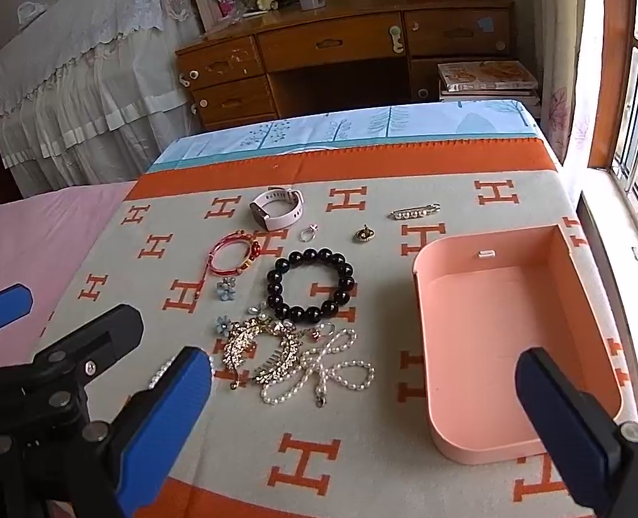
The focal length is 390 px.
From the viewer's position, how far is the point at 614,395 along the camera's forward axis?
0.600ft

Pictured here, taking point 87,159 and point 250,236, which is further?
point 87,159

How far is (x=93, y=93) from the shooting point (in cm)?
133.4

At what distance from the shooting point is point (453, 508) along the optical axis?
8.12 inches

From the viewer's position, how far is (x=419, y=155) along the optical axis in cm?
48.3

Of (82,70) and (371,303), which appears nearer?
(371,303)

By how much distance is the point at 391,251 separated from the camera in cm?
38.0

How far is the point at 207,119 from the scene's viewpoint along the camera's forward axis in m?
1.430

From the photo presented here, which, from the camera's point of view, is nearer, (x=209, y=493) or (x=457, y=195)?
(x=209, y=493)

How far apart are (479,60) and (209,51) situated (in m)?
0.930

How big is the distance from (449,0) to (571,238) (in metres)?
0.979

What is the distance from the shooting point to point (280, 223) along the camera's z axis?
17.24 inches

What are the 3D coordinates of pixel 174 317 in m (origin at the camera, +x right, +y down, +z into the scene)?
(-0.157, 0.064, 0.394)

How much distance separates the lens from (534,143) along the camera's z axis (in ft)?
1.452

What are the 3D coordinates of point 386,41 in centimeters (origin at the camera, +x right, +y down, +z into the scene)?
(19.8, -67.9, 105.3)

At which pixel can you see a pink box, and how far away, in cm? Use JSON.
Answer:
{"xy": [512, 449], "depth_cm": 19.5}

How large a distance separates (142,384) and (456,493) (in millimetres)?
299

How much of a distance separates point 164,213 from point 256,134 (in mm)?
221
